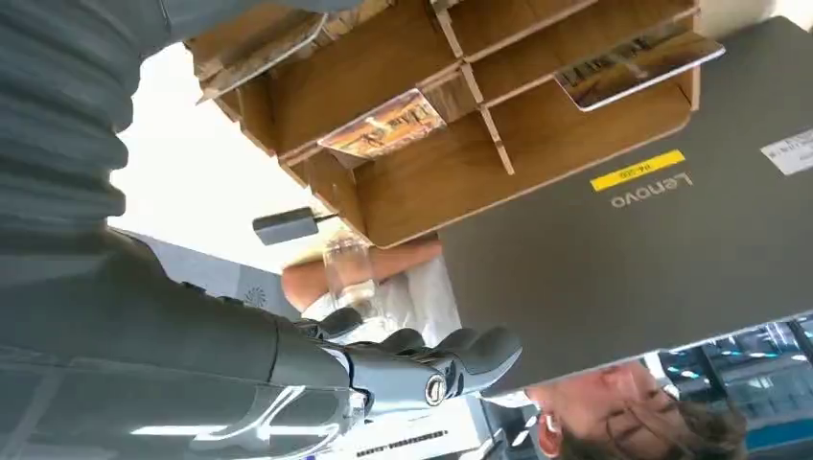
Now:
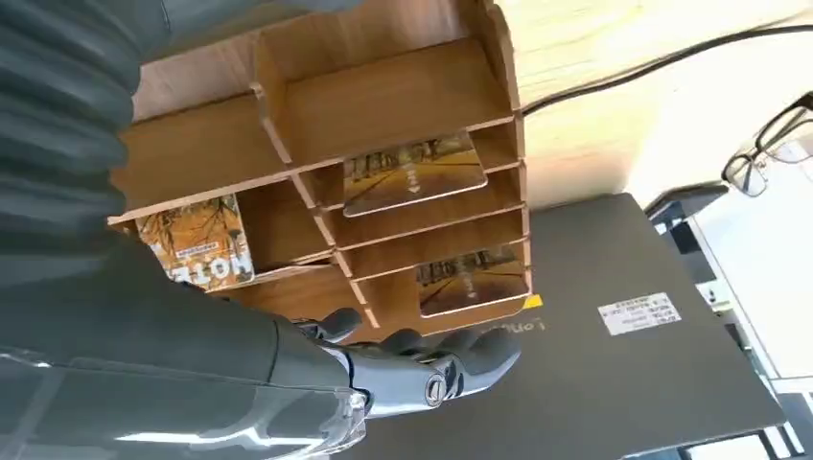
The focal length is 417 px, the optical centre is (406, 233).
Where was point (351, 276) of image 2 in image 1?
[482, 101]
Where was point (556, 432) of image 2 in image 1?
[729, 288]
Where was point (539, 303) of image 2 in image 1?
[680, 158]
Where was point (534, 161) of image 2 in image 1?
out of view
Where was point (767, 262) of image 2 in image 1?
out of view
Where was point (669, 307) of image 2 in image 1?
out of view
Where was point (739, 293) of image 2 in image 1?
out of view
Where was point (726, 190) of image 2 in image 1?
out of view
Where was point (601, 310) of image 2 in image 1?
[765, 150]
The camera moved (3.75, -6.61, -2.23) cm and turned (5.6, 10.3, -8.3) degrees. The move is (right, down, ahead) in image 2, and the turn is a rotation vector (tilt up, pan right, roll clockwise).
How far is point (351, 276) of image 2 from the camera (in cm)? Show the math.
Same point in image 1: (482, 101)
Lens distortion: small
Without the rotation = (482, 101) rotated by (-5.6, -10.3, 8.3) degrees = (420, 153)
Parallax in y = 153 - 276 = -123 px
Pixels from centre = 153 - 233 = -80 px
Depth = (focal length * move down - pixels from centre * move ahead) / parallax = (417 * (-6.61) - (-80) * (-2.23)) / (-123) = (-2756.37 - 178.4) / (-123) = -2934.77 / (-123) = 23.9 cm
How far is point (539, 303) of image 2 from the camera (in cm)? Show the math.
Same point in image 1: (680, 158)
Lens distortion: small
Without the rotation = (680, 158) rotated by (-5.6, -10.3, 8.3) degrees = (586, 235)
Parallax in y = 235 - 303 = -68 px
Pixels from centre = 235 - 233 = 2 px
Depth = (focal length * move down - pixels from centre * move ahead) / parallax = (417 * (-6.61) - 2 * (-2.23)) / (-68) = (-2756.37 - (-4.46)) / (-68) = -2751.91 / (-68) = 40.5 cm
